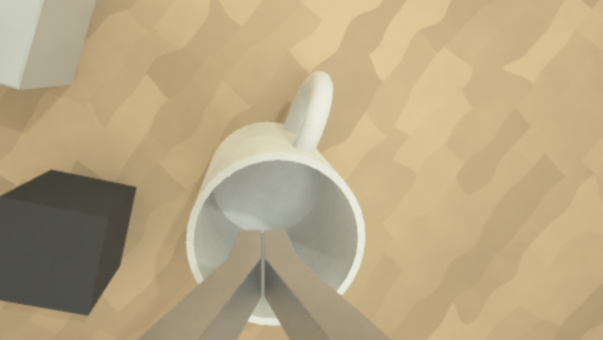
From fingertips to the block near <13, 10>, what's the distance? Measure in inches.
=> 6.2 in.
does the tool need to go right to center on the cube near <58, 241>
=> No.
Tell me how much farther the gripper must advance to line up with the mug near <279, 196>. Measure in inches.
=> 5.4 in.
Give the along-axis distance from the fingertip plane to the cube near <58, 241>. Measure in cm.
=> 8.4 cm.
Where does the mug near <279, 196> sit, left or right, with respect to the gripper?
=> Right.
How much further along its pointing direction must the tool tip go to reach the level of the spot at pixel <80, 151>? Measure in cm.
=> 13.7 cm.
